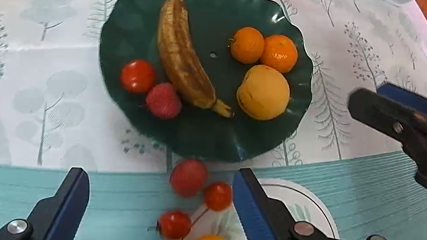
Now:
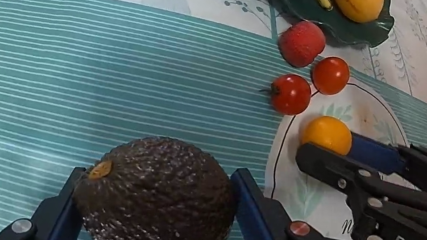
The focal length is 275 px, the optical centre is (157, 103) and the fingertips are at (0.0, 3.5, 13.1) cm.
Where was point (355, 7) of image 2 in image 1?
[254, 112]
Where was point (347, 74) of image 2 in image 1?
[230, 194]
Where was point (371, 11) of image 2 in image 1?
[272, 113]
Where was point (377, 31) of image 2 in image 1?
[288, 120]
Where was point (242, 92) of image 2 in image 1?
[137, 231]
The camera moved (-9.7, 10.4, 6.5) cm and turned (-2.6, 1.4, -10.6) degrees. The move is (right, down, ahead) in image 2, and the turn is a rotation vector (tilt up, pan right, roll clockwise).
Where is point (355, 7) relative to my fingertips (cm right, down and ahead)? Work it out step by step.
In image 1: (254, 112)
Lens distortion: too large to triangulate
Depth ≈ 19.3 cm
Right of the camera ≈ 18.3 cm
Down from the camera ≈ -8.9 cm
Offset = (right, down, depth) - fingertips = (18.3, -8.9, 19.3) - (0.0, 3.5, 13.1) = (18.3, -12.4, 6.2) cm
Is that point where the fingertips would close? no
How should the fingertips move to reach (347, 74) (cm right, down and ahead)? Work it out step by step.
In image 1: (230, 194)
Lens distortion: too large to triangulate
Depth ≈ 16.6 cm
Right of the camera ≈ 14.0 cm
Down from the camera ≈ -2.1 cm
Offset = (right, down, depth) - fingertips = (14.0, -2.1, 16.6) - (0.0, 3.5, 13.1) = (14.0, -5.6, 3.5) cm
Is that point where the fingertips would close? no
